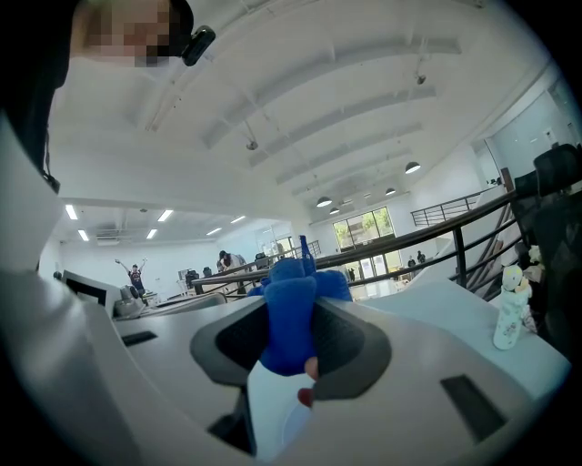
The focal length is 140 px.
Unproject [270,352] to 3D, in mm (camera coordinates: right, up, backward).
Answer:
(-16, -93, -79)

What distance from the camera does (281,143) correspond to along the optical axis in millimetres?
3151

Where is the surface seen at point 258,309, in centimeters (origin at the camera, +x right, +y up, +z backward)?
(-2.1, -5.2, -7.6)

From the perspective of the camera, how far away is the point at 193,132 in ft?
6.333

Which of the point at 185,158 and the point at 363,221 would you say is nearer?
the point at 185,158

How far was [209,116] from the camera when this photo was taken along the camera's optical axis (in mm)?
1794

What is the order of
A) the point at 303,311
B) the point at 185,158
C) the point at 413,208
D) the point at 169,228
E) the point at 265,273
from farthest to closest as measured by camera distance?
the point at 413,208
the point at 169,228
the point at 185,158
the point at 265,273
the point at 303,311

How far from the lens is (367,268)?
5988 mm

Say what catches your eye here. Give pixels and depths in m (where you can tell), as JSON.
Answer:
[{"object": "cloth", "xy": [289, 314], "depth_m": 0.082}, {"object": "small white bottle", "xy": [509, 310]}]

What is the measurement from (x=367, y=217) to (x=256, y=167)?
511.1cm

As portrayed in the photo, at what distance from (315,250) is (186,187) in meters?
5.696

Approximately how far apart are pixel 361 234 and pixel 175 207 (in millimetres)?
6517

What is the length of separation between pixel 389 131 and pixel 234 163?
4638 millimetres

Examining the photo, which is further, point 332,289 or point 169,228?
point 169,228

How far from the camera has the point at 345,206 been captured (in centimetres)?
610.5

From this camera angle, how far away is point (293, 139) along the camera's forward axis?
10.026 feet

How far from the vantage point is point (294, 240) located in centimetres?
545.2

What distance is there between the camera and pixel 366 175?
512.6 centimetres
